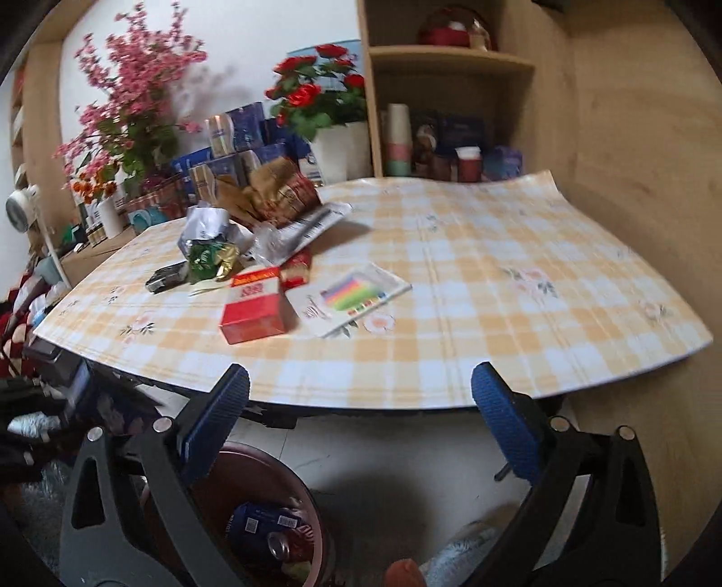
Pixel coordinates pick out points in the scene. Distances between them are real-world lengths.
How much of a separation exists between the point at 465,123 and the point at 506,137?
144 millimetres

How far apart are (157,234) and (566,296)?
0.889m

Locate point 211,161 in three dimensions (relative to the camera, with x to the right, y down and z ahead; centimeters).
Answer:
(-52.7, -44.7, 79.8)

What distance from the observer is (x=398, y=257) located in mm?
335

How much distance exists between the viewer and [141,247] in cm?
54.0

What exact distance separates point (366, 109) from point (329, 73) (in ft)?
0.574

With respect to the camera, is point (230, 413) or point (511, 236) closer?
point (230, 413)

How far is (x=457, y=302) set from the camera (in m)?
0.251

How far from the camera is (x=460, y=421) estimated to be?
2.051 ft

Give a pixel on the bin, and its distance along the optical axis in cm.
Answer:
(312,501), 23.1 cm

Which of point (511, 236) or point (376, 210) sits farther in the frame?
point (376, 210)

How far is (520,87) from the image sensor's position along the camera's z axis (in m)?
0.520

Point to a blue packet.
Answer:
(262,524)

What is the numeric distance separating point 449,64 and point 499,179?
36.1 centimetres

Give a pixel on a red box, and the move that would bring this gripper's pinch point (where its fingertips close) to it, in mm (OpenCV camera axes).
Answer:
(255, 312), offset (-94, -17, 101)

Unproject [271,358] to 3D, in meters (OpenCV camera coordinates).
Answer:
(-0.074, 0.057, 0.215)

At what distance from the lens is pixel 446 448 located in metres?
0.570

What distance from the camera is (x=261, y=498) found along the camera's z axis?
338 mm

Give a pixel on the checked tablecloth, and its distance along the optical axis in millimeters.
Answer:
(497, 294), 254 millimeters

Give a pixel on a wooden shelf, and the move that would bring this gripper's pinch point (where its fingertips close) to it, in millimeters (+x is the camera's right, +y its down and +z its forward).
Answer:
(451, 90), offset (306, -712, 605)

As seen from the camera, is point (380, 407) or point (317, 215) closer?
point (380, 407)

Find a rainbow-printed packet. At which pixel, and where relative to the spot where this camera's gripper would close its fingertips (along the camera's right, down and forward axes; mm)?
[352,296], offset (-10, -30, 147)

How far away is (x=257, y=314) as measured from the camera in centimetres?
22.9
